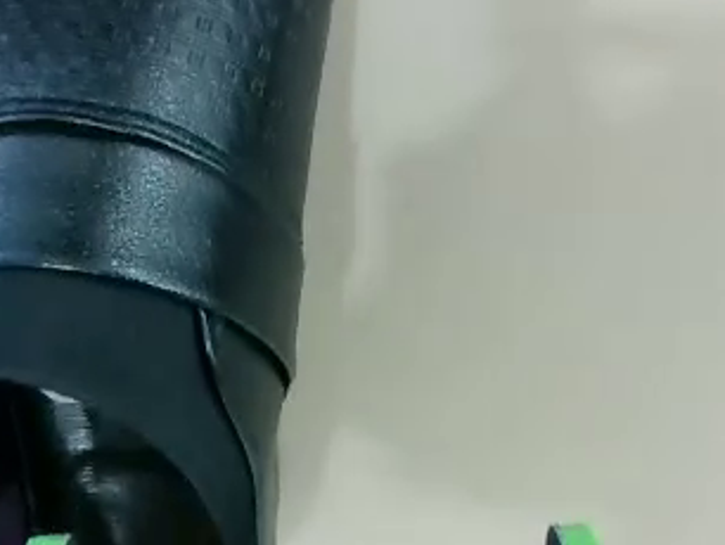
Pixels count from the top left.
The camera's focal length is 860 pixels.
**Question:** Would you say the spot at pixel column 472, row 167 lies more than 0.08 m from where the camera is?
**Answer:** Yes

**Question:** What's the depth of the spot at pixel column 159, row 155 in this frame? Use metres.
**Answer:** Approx. 0.131 m

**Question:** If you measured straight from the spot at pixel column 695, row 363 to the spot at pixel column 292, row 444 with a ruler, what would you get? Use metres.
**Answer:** Approx. 0.110 m

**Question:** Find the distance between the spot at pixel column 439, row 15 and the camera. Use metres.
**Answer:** Approx. 0.188 m

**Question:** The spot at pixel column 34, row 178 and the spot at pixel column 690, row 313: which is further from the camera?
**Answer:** The spot at pixel column 690, row 313

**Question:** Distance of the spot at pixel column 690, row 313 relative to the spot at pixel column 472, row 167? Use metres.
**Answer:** Approx. 0.068 m

